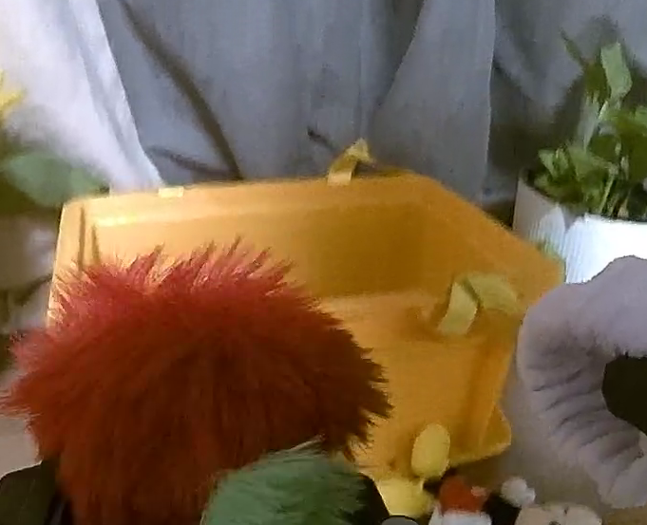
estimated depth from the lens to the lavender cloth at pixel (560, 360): 169 millimeters
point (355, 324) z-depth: 290 millimeters
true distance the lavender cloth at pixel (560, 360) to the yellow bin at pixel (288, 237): 301 millimeters
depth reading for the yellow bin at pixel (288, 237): 448 millimeters
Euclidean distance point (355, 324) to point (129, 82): 324 millimeters
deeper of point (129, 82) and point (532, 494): Point (129, 82)
